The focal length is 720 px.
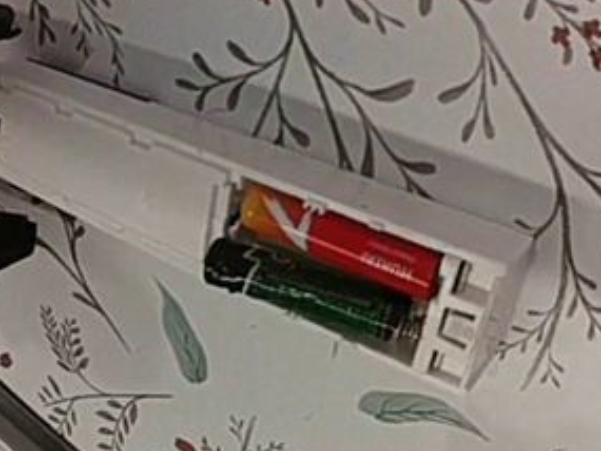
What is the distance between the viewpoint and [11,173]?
0.605 feet

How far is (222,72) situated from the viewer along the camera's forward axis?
6.65 inches

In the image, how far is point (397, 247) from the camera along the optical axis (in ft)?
0.431

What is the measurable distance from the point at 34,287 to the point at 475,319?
15.8 centimetres

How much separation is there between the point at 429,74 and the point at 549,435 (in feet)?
0.270

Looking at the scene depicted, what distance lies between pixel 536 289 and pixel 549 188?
0.071 feet

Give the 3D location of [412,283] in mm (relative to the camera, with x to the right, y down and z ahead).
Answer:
(20, 11, 130)

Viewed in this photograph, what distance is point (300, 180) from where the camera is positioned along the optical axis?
0.143m

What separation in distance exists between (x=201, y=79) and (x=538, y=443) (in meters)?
0.116

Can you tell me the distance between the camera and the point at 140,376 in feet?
0.693

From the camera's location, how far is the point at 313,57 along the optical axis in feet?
0.509

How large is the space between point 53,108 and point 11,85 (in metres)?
0.019

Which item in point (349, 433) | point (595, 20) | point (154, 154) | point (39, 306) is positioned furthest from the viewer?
point (39, 306)

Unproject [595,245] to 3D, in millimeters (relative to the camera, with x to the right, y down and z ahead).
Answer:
(58, 4, 133)

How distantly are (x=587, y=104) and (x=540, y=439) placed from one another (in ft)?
0.243

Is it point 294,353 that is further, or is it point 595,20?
point 294,353

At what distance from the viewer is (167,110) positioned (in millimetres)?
168

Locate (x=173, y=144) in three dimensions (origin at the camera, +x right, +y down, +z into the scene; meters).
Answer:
(-0.027, -0.017, 0.153)

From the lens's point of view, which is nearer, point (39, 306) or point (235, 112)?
point (235, 112)

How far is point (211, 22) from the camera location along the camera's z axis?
0.167 meters

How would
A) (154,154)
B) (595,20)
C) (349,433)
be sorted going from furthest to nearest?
1. (349,433)
2. (154,154)
3. (595,20)

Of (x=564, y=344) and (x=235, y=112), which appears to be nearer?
(x=564, y=344)

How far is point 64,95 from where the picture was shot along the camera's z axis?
0.552 feet
